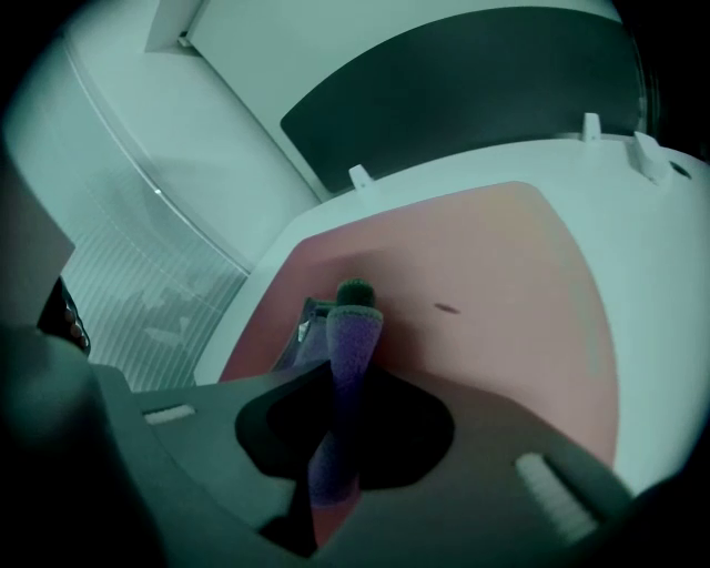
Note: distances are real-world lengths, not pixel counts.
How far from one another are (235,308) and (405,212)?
444mm

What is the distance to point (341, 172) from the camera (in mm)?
383

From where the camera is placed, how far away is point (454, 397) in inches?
3.30

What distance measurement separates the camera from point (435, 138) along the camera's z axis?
255 mm

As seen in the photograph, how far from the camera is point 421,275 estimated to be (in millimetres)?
155

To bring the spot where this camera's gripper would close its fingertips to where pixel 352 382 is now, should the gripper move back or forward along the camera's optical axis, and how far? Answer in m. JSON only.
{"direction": "back", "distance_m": 0.022}

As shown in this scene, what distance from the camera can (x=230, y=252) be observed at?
1.483 ft

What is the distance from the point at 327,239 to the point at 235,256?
0.357 meters

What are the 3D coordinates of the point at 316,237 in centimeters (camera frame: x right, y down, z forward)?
(-7.4, -8.8, 34.4)

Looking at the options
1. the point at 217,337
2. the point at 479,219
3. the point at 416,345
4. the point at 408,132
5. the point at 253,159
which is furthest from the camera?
the point at 253,159

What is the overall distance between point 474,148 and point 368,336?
407mm

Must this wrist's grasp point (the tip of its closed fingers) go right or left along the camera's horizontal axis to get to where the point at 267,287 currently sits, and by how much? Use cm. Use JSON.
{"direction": "left", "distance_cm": 17.0}

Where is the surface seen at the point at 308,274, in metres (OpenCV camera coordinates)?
(-0.070, -0.008, 0.269)

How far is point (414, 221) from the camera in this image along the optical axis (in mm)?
208

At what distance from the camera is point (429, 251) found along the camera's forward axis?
0.166 m

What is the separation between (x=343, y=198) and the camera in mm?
430

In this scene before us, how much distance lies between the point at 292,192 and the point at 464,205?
67.5 centimetres

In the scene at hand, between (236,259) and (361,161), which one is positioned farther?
(236,259)

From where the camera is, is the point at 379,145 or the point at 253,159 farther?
the point at 253,159

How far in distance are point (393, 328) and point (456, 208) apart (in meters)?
0.168

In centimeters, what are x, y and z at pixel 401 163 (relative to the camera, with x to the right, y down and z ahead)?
(11.1, -26.1, 32.5)

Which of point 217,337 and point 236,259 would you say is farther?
point 236,259

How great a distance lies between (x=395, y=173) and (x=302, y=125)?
0.247 metres

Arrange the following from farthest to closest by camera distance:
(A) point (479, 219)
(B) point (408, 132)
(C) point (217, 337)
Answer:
1. (C) point (217, 337)
2. (B) point (408, 132)
3. (A) point (479, 219)

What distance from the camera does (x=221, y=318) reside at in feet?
1.446

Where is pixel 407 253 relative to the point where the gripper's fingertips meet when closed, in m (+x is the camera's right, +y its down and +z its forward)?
(0.069, -0.082, 0.074)

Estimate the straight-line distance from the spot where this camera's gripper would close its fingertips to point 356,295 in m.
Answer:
0.044
